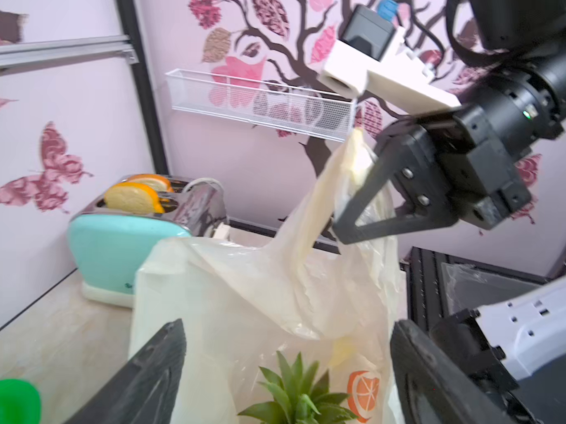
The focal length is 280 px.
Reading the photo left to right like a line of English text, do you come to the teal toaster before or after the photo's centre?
Before
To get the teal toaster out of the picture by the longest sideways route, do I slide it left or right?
Right
